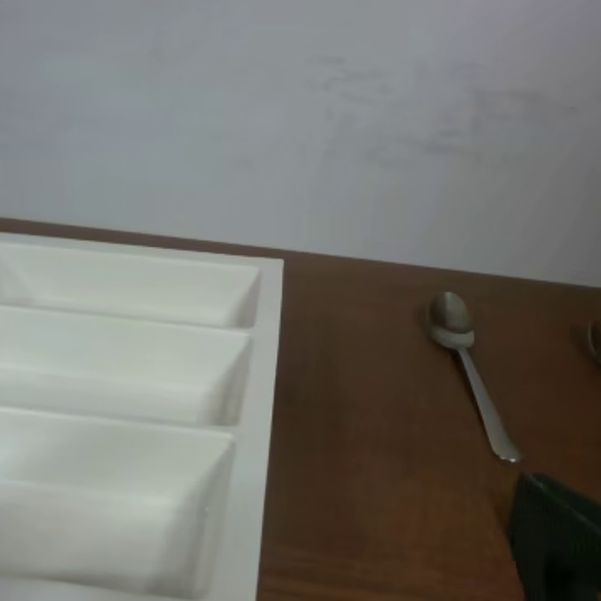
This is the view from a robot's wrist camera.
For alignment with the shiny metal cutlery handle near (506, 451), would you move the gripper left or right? Going by the photo, right.
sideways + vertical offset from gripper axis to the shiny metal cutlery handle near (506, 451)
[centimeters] Shift 17.3 cm right and 16.9 cm down.
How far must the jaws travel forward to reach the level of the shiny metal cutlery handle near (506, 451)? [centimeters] 21.2 cm forward.
